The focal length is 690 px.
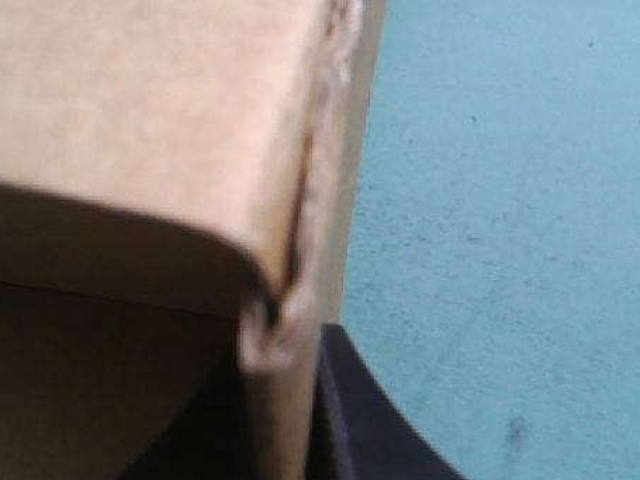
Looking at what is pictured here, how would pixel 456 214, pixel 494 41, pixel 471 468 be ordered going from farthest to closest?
pixel 494 41
pixel 456 214
pixel 471 468

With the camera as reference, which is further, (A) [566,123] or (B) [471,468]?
(A) [566,123]

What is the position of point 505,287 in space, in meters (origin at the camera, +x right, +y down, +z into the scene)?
(0.070, 0.018, 0.271)

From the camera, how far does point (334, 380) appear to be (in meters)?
0.099

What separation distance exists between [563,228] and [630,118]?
7.9 cm

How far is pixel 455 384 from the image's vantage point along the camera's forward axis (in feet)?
0.808

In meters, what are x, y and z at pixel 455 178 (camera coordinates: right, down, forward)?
(0.058, -0.027, 0.300)

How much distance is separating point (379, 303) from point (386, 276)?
12 mm

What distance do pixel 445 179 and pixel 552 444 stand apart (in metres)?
0.113

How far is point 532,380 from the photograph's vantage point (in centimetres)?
25.0

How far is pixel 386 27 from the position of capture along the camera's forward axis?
1.164ft

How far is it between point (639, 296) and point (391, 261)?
0.093 metres

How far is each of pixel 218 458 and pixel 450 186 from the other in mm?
233

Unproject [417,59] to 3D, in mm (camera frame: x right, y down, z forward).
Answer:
(48, -89, 342)

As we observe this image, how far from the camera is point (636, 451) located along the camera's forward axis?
23.9 cm

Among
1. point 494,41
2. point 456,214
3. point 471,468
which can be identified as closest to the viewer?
point 471,468

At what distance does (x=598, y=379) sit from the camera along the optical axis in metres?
0.252

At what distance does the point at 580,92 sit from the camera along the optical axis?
0.337m

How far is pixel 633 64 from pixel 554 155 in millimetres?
82

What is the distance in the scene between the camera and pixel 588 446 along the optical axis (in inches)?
9.38

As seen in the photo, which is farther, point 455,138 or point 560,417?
point 455,138

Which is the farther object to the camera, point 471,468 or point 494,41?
point 494,41

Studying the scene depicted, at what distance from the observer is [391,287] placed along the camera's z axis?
26.7cm
